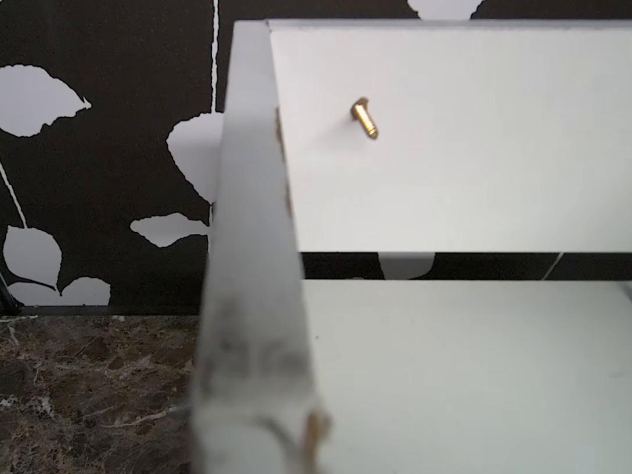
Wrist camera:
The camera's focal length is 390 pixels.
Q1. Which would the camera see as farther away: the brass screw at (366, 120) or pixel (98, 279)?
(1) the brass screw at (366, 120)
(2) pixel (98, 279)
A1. (2)

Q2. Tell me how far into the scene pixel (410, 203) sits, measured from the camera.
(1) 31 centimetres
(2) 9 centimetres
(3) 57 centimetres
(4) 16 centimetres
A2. (4)

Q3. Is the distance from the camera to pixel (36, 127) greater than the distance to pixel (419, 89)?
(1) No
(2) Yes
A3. (2)

